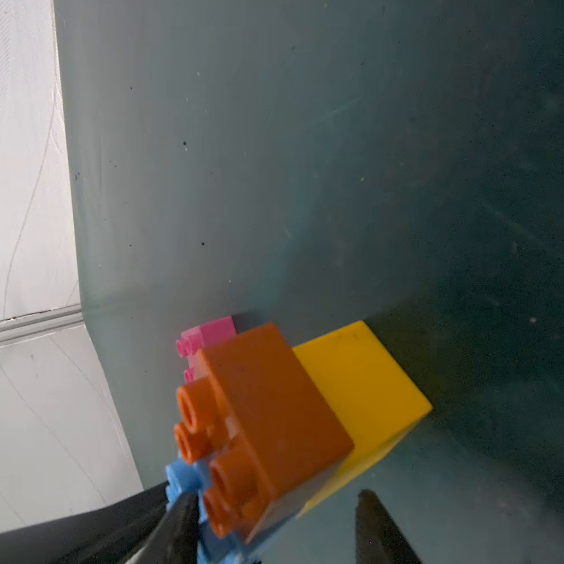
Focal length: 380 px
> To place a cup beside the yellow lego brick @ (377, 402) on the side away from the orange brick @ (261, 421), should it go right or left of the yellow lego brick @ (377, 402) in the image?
Right.
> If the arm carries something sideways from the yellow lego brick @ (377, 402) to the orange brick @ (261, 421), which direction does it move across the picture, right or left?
Left.
